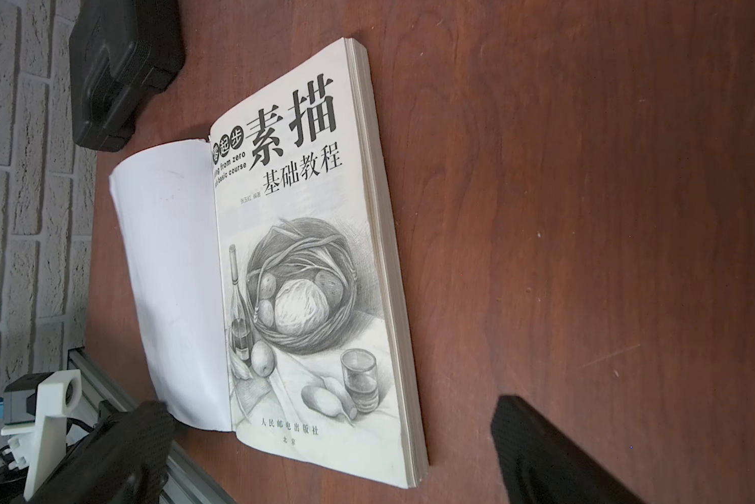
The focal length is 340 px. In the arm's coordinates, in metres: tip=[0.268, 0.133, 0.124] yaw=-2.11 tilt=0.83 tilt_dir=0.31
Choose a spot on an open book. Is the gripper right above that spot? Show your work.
Open book: pixel (300, 252)
Spot straight below the gripper: (475, 331)
Gap right in the picture ≈ -0.116 m
Gap up in the picture ≈ 0.039 m
Picture right, in the arm's axes = (cos(yaw), sin(yaw)) = (cos(-2.11), sin(-2.11)) = (-0.513, -0.858)
Picture up, in the arm's axes = (-sin(yaw), cos(yaw)) = (0.858, -0.513)
Move = gap right × picture right + gap up × picture up = -0.116 × (-0.513, -0.858) + 0.039 × (0.858, -0.513) = (0.093, 0.080) m
Goal = tip + move = (0.268, 0.133) + (0.093, 0.080) = (0.361, 0.213) m
Distance to move = √(0.093² + 0.080²) = 0.123 m
Lined up (within 0.02 m)? 0.123 ≥ 0.02, so no
